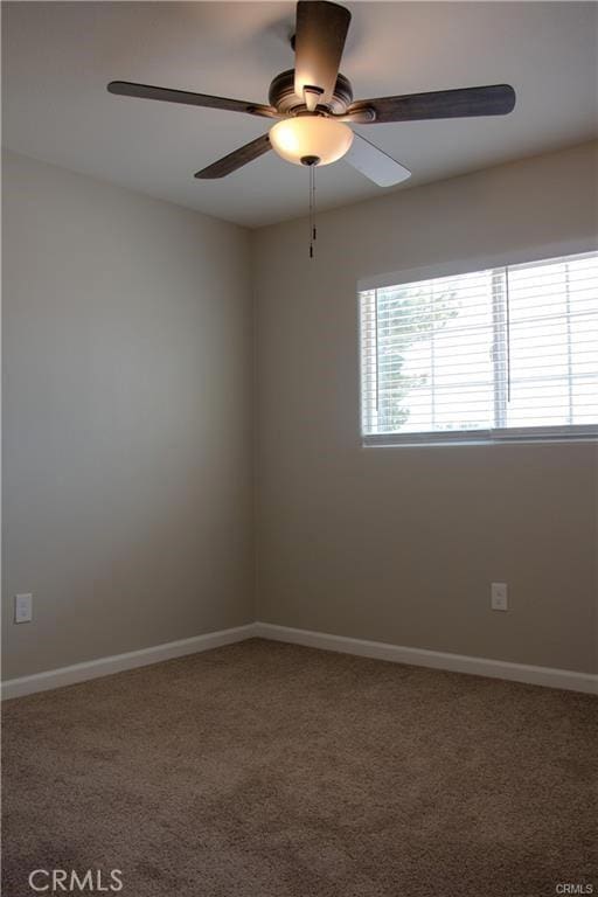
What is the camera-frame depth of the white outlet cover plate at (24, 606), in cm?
327.1
